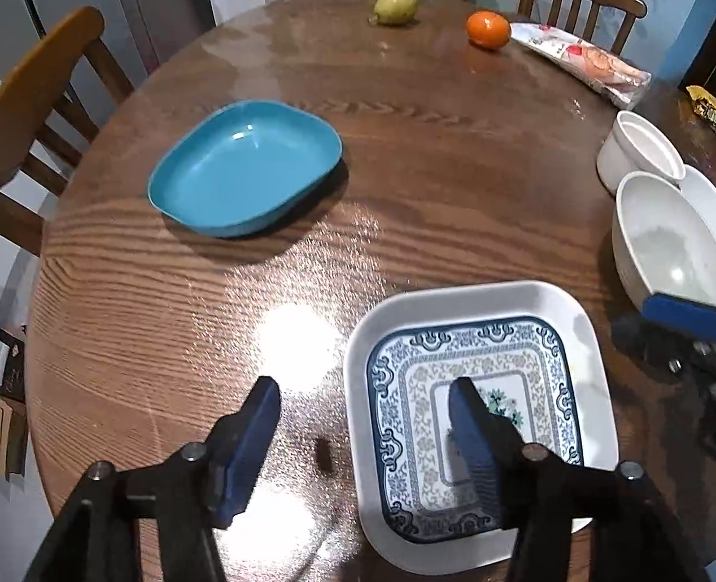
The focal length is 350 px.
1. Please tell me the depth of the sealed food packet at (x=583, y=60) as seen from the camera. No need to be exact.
About 310 mm
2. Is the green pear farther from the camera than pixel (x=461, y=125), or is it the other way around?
The green pear
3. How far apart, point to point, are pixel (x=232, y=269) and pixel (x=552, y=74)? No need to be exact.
About 458 mm
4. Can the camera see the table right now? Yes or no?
Yes
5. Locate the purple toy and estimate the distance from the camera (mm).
Purple toy not found
